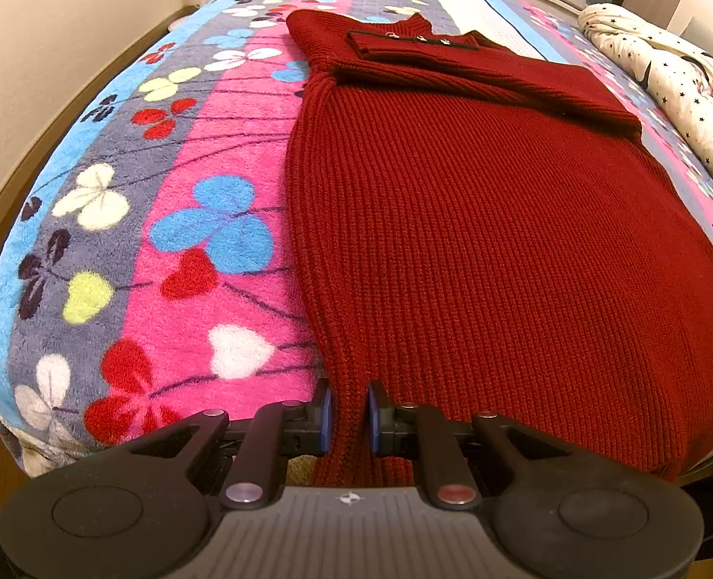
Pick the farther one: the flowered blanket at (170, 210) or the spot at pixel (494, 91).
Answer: The spot at pixel (494, 91)
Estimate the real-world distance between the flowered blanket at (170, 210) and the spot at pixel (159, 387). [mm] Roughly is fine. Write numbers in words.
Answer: One hundred seven millimetres
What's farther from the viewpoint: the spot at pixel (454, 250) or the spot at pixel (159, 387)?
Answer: The spot at pixel (454, 250)
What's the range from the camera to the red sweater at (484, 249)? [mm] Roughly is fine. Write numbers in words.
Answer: Two hundred nine millimetres
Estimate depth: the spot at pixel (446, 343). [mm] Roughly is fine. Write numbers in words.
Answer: One hundred seventy-four millimetres
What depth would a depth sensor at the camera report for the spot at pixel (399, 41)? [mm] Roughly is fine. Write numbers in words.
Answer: Three hundred twenty-nine millimetres
